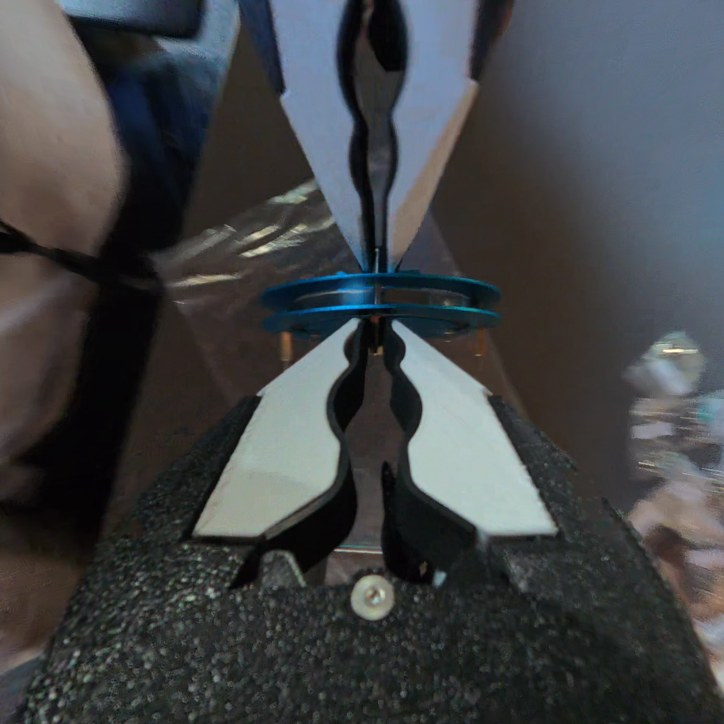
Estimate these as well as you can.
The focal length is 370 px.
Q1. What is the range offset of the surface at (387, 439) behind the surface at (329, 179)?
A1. 0.126 m

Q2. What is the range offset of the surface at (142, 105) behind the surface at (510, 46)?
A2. 0.116 m

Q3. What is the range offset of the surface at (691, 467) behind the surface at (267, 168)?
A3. 0.037 m

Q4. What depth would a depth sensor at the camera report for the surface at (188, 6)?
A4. 0.358 m

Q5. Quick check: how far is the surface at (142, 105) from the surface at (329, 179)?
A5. 0.381 m

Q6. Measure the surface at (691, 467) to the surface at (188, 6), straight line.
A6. 0.602 m

